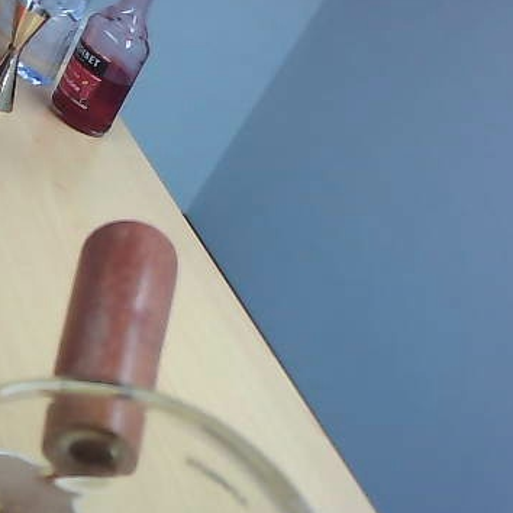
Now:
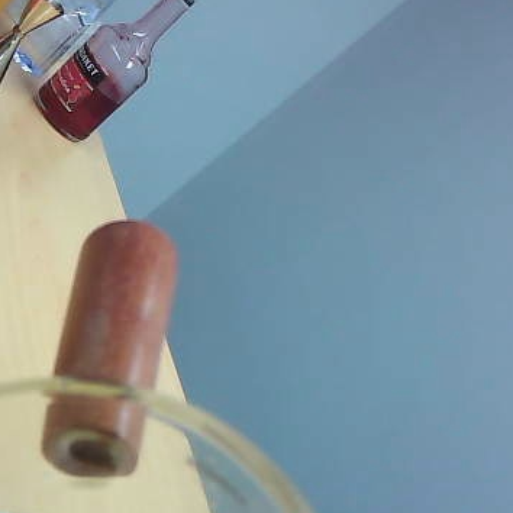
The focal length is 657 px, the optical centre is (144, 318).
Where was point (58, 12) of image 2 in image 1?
[44, 17]
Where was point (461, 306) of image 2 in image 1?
out of view
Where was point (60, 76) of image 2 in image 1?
[66, 78]
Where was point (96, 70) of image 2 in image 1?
[97, 60]
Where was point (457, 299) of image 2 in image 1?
out of view
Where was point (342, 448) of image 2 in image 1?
[465, 360]
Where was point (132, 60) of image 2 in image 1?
[129, 38]
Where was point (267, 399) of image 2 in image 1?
[372, 331]
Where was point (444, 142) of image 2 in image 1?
[486, 13]
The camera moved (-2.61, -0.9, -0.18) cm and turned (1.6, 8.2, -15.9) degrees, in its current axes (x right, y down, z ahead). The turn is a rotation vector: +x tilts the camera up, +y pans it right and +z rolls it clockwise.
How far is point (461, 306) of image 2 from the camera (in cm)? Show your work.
Same point in image 1: out of view, so can't triangulate
Estimated depth ≈ 152.0 cm
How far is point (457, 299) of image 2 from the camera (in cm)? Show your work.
Same point in image 1: out of view, so can't triangulate
Estimated depth ≈ 153.1 cm
